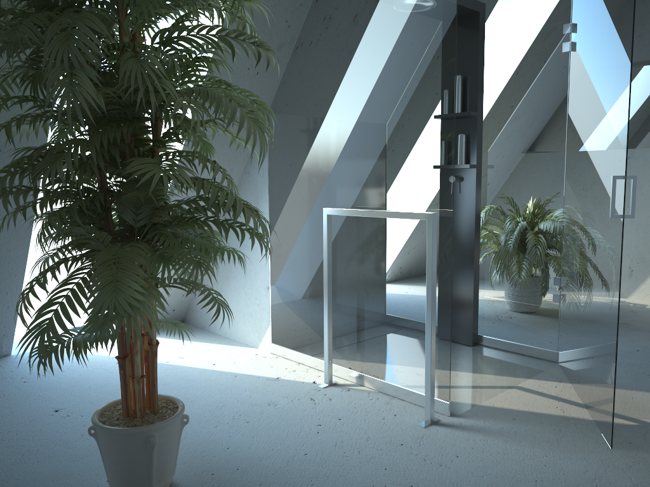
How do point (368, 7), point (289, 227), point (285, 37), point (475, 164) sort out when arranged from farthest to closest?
point (475, 164) → point (289, 227) → point (285, 37) → point (368, 7)

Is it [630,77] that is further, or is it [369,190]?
[369,190]

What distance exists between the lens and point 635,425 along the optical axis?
227 centimetres

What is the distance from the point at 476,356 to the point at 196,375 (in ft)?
5.07

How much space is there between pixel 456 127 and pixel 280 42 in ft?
3.79

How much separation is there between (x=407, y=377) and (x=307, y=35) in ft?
5.67

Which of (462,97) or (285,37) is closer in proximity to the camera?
(285,37)

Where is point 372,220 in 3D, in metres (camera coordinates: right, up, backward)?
(0.22, 0.10, -2.59)

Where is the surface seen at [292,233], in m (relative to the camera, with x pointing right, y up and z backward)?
(-0.18, 0.05, -3.03)

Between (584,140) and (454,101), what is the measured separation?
0.74 meters

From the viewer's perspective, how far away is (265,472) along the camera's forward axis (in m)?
1.93

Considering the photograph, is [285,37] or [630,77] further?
[285,37]

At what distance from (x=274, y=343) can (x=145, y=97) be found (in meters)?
2.01

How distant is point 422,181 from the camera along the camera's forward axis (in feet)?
7.77

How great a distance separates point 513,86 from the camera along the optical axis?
310 centimetres

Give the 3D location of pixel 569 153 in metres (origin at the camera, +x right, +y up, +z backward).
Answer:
(1.24, 0.46, -2.85)

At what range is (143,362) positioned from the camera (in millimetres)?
1788

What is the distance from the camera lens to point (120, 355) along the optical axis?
1.75 meters

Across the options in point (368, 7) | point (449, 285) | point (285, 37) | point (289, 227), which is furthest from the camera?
point (289, 227)

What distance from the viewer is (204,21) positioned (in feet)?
8.81

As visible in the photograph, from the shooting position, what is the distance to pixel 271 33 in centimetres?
277

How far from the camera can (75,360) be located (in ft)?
10.3

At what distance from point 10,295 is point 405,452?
7.20ft
